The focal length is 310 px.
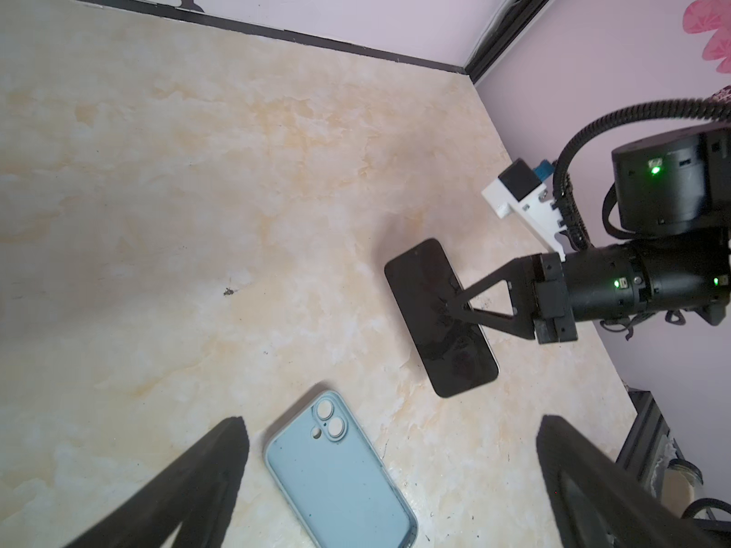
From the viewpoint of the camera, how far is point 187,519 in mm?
81

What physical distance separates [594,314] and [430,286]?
0.144 m

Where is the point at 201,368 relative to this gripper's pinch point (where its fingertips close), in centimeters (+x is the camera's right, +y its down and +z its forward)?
(-13.6, 2.2, 15.8)

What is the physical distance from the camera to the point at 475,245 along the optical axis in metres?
0.466

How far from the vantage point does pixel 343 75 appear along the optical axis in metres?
0.442

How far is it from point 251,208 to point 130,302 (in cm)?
12.3

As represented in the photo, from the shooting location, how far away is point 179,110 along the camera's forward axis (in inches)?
12.25

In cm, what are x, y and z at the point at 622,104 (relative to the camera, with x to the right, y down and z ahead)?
(45.6, -28.2, 49.8)

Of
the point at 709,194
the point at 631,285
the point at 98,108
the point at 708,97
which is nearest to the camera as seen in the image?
the point at 709,194

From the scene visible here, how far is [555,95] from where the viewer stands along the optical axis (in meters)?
0.574

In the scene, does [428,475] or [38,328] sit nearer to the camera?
[38,328]

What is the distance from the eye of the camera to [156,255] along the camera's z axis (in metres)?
0.265

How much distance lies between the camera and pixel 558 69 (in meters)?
0.560

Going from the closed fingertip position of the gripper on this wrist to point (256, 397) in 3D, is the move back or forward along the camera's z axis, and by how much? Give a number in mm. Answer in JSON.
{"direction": "forward", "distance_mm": 169}

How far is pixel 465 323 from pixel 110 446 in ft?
0.945

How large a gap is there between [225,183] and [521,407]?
439 mm

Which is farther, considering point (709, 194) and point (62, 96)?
point (62, 96)

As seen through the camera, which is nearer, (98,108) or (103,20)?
(98,108)

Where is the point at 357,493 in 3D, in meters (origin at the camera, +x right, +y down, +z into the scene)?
(-0.006, 0.181, 0.278)

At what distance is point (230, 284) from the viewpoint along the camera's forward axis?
284 mm

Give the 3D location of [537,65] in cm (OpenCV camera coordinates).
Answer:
(35.3, -40.1, 58.8)

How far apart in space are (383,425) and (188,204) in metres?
0.267

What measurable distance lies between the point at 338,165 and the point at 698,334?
66.3 cm

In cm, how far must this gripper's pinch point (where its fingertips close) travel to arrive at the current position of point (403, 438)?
24.4

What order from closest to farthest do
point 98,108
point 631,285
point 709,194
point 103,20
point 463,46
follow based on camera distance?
1. point 709,194
2. point 631,285
3. point 98,108
4. point 103,20
5. point 463,46

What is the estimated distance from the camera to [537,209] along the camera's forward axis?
25.7 cm

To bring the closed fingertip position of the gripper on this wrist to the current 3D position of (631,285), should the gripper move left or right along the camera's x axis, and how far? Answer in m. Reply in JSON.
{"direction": "right", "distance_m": 0.195}
